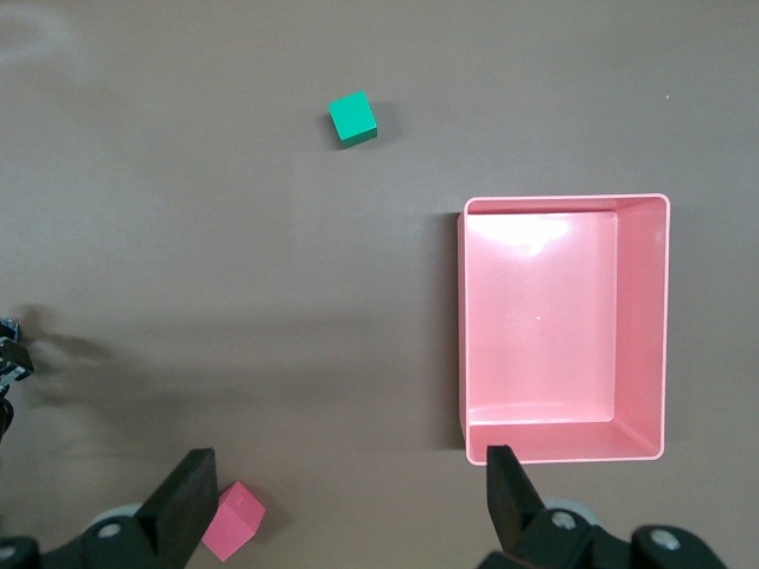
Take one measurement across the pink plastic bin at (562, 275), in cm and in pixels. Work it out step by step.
Real span ≈ 25.2 cm
Opposite edges: (459, 329), (665, 329)
Apparent span = 665 - 459 = 206 px
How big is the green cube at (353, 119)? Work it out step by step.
Real span ≈ 5.8 cm
Opposite edges: (345, 97), (362, 141)
Apparent span = √((362 - 345)² + (141 - 97)²) = 47 px
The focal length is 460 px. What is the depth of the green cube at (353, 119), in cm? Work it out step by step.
Distance from the camera = focal length × real span / apparent span = 460 × 5.8 / 47 = 56.8 cm
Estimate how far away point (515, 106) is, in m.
0.619
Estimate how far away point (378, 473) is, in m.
0.660
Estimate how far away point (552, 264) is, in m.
0.636
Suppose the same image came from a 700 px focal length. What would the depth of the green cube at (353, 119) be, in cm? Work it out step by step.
Distance from the camera = focal length × real span / apparent span = 700 × 5.8 / 47 = 86.4 cm
